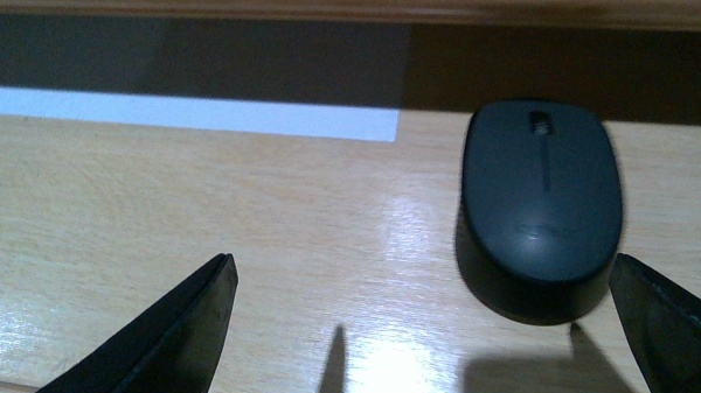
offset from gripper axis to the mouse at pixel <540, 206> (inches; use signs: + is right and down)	+1.9, +0.9
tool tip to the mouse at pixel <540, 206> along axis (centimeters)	5.6
